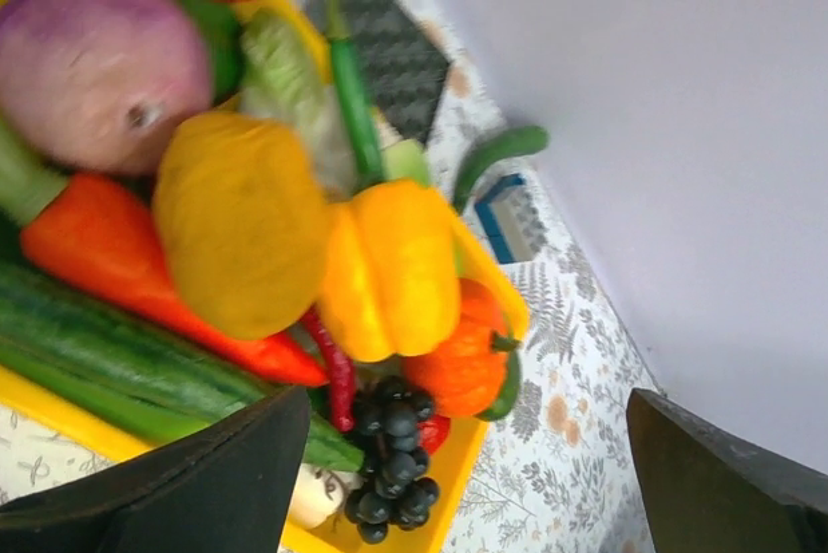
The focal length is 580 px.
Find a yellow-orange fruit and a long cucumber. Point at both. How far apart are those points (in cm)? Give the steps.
Yellow-orange fruit: pixel (238, 221), depth ≈ 20.4 cm
Long cucumber: pixel (51, 342), depth ≈ 20.4 cm
Gap in the image plane ≈ 8.0 cm
Depth gap = 20.4 - 20.4 = 0.0 cm
Distance = sqrt(gap in the image plane^2 + depth gap^2) = sqrt(8.0^2 + 0.0^2) = 8.0 cm
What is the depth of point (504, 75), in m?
0.559
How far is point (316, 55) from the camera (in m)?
0.316
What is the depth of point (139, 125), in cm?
21.5
